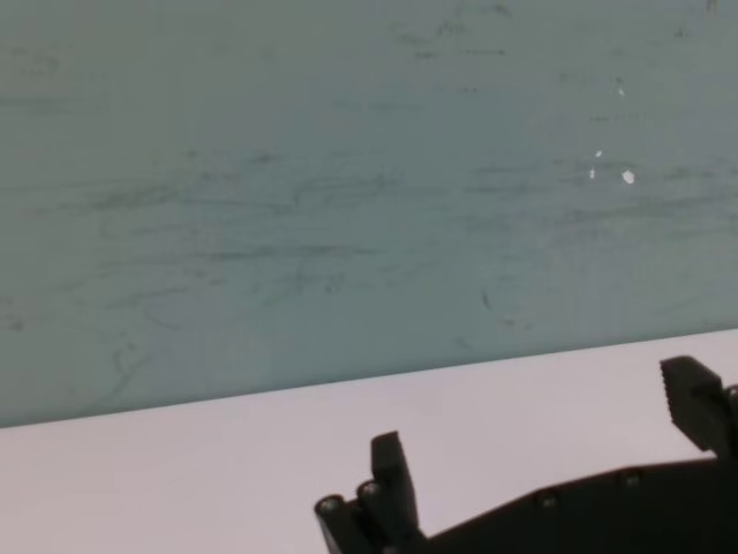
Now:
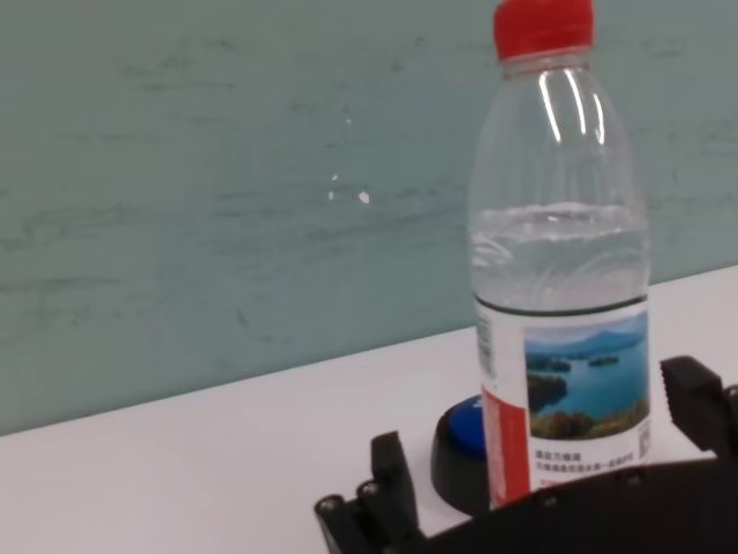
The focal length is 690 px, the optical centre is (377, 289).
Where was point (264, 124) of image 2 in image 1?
[531, 95]
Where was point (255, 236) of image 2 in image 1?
[508, 214]
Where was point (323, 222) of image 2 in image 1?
[580, 202]
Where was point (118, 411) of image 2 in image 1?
[360, 380]
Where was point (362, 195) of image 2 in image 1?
[626, 175]
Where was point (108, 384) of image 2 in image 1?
[353, 354]
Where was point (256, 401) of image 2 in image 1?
[500, 385]
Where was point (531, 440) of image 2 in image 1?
out of view
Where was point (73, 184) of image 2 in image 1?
[341, 153]
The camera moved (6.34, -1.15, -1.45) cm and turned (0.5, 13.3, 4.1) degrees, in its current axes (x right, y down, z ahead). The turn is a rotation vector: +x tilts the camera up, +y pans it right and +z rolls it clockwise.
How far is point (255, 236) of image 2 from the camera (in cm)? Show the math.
Same point in image 1: (508, 214)
Lens distortion: small
Corrected for the turn = (508, 214) rotated by (-0.5, -13.3, -4.1) degrees = (341, 218)
Disparity in x = 341 - 255 = 86 px
Pixels from centre = 341 - 377 = -36 px
Depth = (focal length * move right - pixels from centre * move ahead) / disparity = (690 * 6.34 - (-36) * (-1.45)) / 86 = (4374.6 - 52.2) / 86 = 4322.4 / 86 = 50.3 cm
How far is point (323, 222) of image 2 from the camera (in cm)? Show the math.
Same point in image 1: (580, 202)
Lens distortion: small
Corrected for the turn = (580, 202) rotated by (-0.5, -13.3, -4.1) degrees = (408, 203)
Disparity in x = 408 - 323 = 85 px
Pixels from centre = 408 - 377 = 31 px
Depth = (focal length * move right - pixels from centre * move ahead) / disparity = (690 * 6.34 - 31 * (-1.45)) / 85 = (4374.6 - (-44.95)) / 85 = 4419.55 / 85 = 52.0 cm
